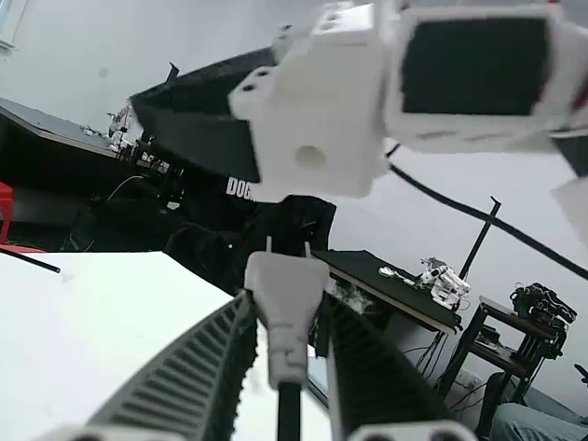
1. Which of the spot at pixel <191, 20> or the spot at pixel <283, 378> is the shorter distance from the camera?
the spot at pixel <283, 378>
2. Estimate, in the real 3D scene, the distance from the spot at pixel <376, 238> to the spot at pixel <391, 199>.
0.24 m
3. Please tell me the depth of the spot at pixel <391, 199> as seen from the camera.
2.44 m
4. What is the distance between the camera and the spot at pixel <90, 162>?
1.96 m
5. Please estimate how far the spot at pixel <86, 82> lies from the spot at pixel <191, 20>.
0.74 m
